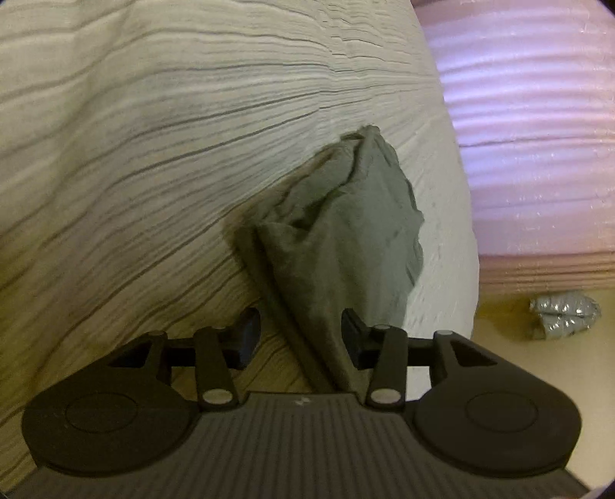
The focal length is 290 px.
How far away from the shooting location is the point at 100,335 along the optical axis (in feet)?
0.336

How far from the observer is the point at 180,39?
127 mm

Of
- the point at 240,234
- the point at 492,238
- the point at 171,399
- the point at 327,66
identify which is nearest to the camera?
the point at 171,399

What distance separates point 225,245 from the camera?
6.48 inches

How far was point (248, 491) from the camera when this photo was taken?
3.5cm

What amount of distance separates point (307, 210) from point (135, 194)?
121 millimetres

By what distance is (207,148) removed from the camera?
15.2cm

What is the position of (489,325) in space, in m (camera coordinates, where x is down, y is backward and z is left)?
(0.537, -1.780, -1.378)

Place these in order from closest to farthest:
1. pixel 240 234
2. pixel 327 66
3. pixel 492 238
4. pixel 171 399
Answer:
pixel 171 399
pixel 240 234
pixel 327 66
pixel 492 238

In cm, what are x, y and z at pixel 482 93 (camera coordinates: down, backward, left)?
(-83.8, -110.8, -92.9)

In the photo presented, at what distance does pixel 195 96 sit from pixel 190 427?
16.4 centimetres

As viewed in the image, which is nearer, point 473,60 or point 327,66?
point 327,66

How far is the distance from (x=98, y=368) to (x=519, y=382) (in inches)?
4.62

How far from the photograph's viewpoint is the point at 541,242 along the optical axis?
1.347 meters

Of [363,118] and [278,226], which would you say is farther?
[363,118]

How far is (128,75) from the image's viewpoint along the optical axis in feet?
0.349

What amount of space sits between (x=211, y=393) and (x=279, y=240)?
0.387 ft

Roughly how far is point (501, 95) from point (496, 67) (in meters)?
0.156

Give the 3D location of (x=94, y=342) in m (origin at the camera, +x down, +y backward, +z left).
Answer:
(0.040, -0.100, 0.096)

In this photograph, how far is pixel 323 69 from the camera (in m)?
0.256

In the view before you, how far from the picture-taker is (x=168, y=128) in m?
0.130

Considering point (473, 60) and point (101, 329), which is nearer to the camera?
point (101, 329)

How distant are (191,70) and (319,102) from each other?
0.463ft
